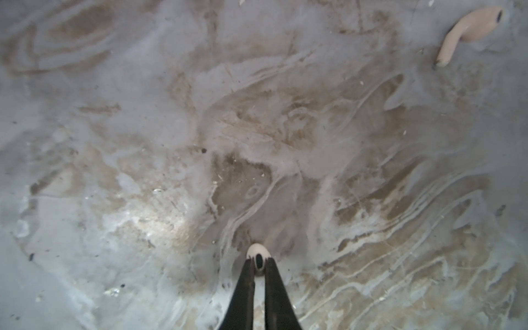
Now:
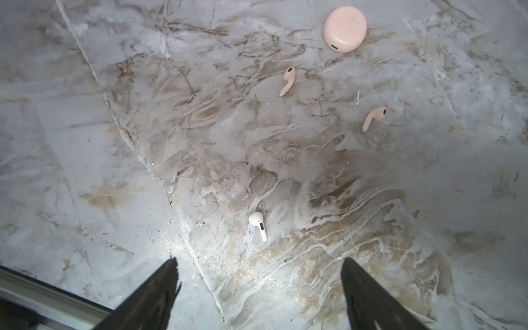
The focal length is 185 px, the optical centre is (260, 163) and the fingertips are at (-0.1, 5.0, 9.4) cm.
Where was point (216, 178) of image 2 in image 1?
[134, 191]
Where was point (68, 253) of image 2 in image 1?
out of view
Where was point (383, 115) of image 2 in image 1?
[494, 24]
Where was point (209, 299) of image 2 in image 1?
out of view
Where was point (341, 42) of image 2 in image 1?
out of view
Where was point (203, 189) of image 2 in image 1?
[106, 217]
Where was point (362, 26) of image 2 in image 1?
out of view
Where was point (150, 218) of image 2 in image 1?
out of view
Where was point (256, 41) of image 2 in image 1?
out of view
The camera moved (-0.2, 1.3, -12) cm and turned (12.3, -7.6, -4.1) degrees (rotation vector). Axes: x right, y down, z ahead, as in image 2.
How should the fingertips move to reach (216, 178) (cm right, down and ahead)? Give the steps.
In image 1: (134, 191)
Lens distortion: small
With the camera's turn undone = (134, 191) rotated by (-12.3, 7.6, 4.1) degrees = (159, 221)
Disparity in x = 159 - 216 = -57 px
Pixels from centre = 159 - 260 = -101 px
Depth = (focal length * move right - pixels from centre * move ahead) / disparity = (185 * (-0.2) - (-101) * (-12)) / (-57) = (-37 - 1212) / (-57) = -1249 / (-57) = 21.9 cm
Right of the camera = (x - centre x) * depth / focal length = (216 - 260) * 21.9 / 185 = -5.2 cm
Down from the camera = (y - centre y) * depth / focal length = (178 - 163) * 21.9 / 185 = 1.8 cm
Offset = (right, down, depth) - fingertips = (-5.2, 1.8, 21.9) - (-0.1, 5.0, 9.4) = (-5.1, -3.2, 12.5) cm
Between the fingers? no
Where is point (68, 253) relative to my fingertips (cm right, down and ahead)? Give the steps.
In image 1: out of view, so can't triangulate
Depth ≈ 21.2 cm
Right of the camera ≈ -22.0 cm
Down from the camera ≈ 9.7 cm
Offset = (right, down, depth) - fingertips = (-22.0, 9.7, 21.2) - (-0.1, 5.0, 9.4) = (-21.9, 4.7, 11.8) cm
Between the fingers? no
